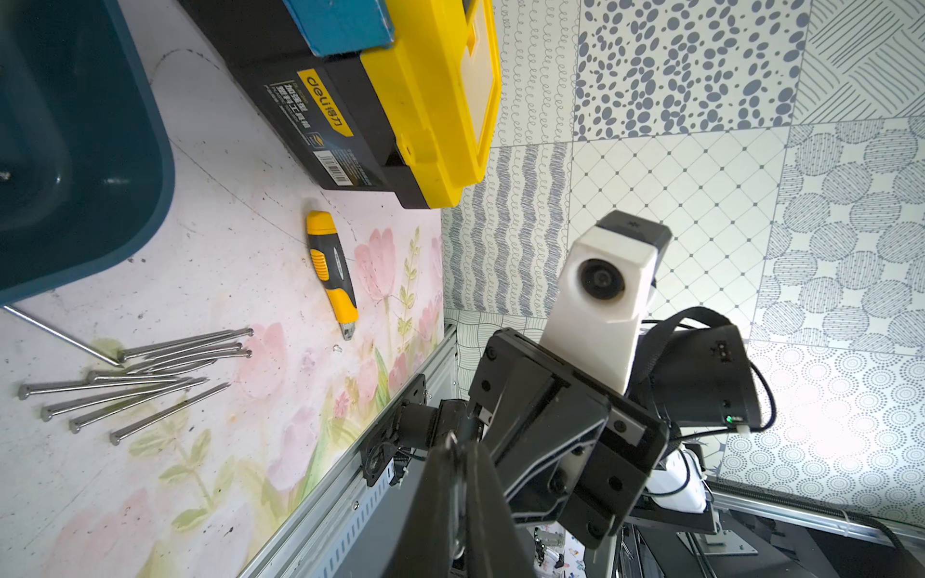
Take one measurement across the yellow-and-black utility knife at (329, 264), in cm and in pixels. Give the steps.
True size ≈ 15.4 cm
Opposite edges: (312, 211), (353, 333)
Apparent size = √((353 - 312)² + (333 - 211)²) = 129 px
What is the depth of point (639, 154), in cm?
61.5
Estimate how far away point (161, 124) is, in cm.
15.9
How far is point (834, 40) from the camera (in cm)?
49.6
